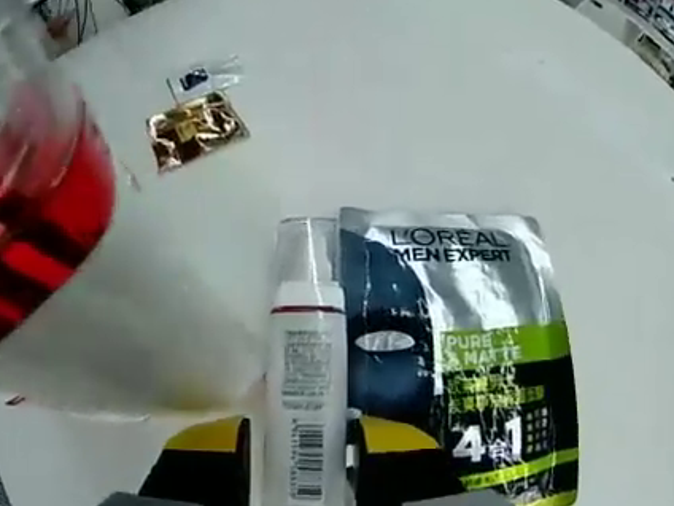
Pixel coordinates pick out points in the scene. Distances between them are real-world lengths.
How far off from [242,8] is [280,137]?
10.69 inches

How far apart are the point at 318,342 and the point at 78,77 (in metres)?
0.419

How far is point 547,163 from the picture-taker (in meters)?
0.200

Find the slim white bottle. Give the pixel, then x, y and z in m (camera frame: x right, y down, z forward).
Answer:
(307,381), at (-0.009, 0.043, 0.106)

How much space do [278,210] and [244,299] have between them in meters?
0.051

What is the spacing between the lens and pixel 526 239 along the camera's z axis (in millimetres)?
166

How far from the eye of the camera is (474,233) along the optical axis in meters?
0.166

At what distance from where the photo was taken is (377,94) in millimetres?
223

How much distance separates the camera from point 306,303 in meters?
0.119

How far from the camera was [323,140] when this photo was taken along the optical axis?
198 millimetres

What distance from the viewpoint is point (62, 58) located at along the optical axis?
31.9cm

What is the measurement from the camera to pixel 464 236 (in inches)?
6.49

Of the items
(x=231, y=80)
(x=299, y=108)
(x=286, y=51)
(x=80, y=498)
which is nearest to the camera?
(x=80, y=498)

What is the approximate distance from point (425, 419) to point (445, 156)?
5.87 inches

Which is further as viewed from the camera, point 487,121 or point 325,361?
point 487,121

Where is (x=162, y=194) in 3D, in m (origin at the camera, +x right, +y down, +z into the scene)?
(-0.102, -0.036, 0.178)

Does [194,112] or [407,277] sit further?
[194,112]

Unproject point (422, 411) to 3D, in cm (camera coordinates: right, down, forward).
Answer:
(3.6, 6.4, 12.3)
